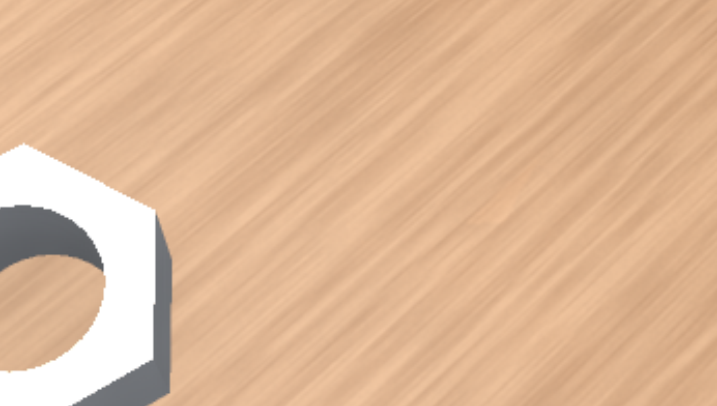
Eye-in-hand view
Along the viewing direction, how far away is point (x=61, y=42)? Estimated at 167 mm.
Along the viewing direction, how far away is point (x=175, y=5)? Estimated at 170 mm.
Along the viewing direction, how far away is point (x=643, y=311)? Estimated at 154 mm.
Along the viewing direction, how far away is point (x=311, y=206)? Estimated at 159 mm.
